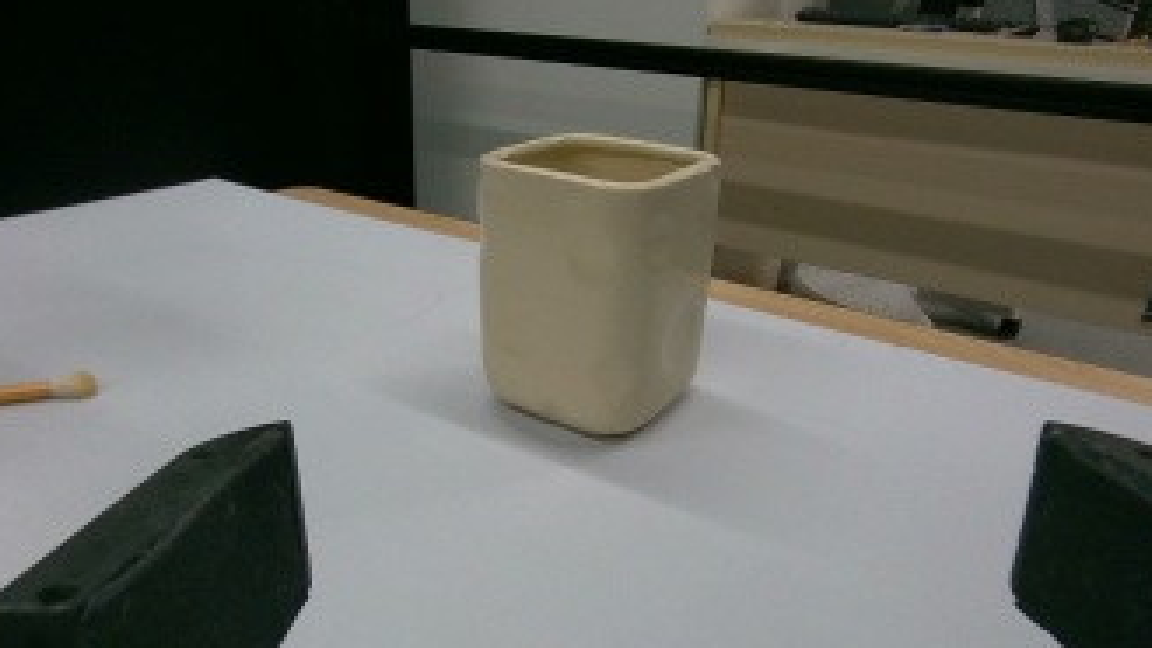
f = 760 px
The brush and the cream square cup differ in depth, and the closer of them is the cream square cup.
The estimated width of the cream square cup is 9.2 centimetres.
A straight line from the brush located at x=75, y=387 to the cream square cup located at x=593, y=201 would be 24.3 centimetres long.
